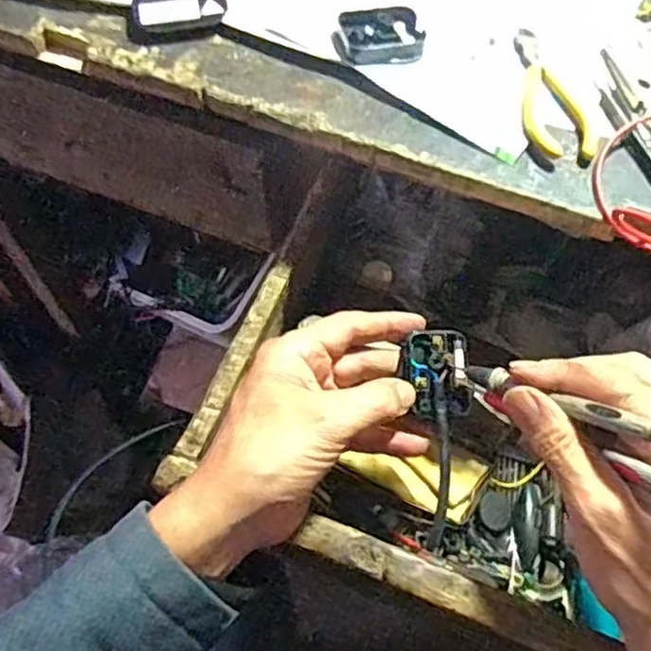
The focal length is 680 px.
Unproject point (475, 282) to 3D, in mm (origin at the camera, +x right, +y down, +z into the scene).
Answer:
(112, -32, 503)

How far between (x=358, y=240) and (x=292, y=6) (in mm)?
163

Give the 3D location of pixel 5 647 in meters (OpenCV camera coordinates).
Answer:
(-0.141, 0.142, 0.310)

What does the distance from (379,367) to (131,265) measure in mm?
644

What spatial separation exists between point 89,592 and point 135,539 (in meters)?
0.03

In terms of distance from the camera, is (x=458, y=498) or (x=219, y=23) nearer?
(x=219, y=23)

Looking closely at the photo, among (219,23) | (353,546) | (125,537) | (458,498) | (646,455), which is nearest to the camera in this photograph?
(646,455)

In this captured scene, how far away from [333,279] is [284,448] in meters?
0.20

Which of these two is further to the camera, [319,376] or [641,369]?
[319,376]

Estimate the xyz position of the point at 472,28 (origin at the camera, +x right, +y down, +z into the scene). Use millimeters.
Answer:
(91, -185, 414)

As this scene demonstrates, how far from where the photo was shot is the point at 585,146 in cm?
37.0

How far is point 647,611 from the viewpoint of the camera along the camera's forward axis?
0.29m

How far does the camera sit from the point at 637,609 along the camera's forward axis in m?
0.29

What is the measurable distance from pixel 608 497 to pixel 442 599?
0.368 feet

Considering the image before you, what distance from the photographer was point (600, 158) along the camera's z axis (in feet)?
1.21

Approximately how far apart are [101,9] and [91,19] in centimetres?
1.0

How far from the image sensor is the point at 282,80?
401mm

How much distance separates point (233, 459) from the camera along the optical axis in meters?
0.33

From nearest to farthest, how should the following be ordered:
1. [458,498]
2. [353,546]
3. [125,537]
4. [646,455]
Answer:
[646,455], [125,537], [353,546], [458,498]

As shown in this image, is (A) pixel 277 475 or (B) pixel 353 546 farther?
(B) pixel 353 546

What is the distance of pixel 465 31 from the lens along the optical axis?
41.2cm

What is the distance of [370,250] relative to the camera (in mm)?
494

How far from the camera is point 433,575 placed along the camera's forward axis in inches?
14.16
